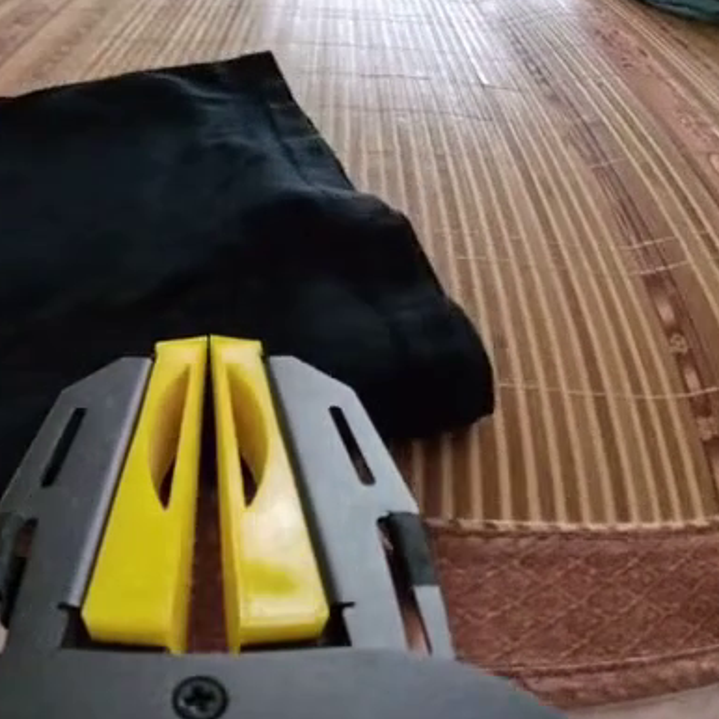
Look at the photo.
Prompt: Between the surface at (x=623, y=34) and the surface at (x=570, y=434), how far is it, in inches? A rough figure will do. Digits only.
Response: 22

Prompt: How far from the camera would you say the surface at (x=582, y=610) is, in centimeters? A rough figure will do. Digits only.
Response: 21

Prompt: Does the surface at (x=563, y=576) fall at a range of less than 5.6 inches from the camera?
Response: No.

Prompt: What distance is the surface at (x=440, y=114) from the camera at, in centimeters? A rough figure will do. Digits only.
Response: 43

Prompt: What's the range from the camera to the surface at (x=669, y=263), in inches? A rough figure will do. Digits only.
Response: 13

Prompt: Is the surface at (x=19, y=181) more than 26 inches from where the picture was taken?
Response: No.

